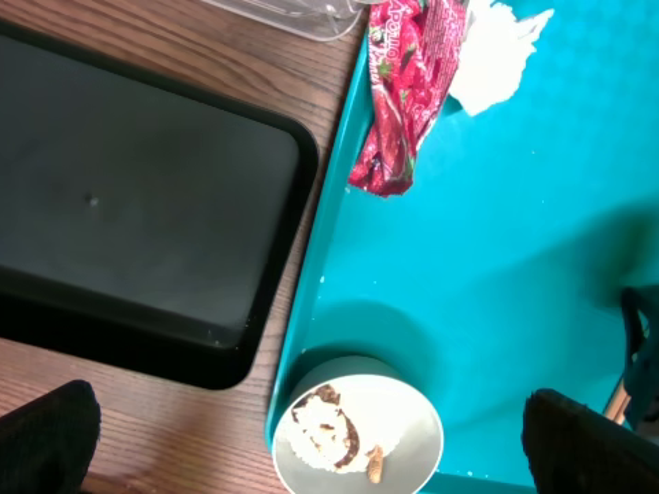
- What move in the plane at right angles to the fingers makes the tool tip face the white tissue at <496, 52> head-on in millimetres?
- 106 mm right and 61 mm up to line up with the white tissue at <496, 52>.
- How far do the fingertips need to slide left or right to match up with the red wrapper at <416, 26> in millimetres?
- 59 mm right or so.
- What's the approach-axis offset to the black tray at <89, 190> from the fingertips in millimetres?
- 211 mm from the fingertips.
- Estimate the distance from the fingertips to the off-white bowl at <356, 375>. [millimetres]
- The gap is 222 mm.
- How far does the black tray at <89, 190> sit to either side of the jaws in millimetres?
- Approximately 148 mm left.
- Vertically, in the tool's frame, how far is it from the tool tip's line to the red wrapper at <416, 26> in millimetres?
- Around 74 mm up, I think.
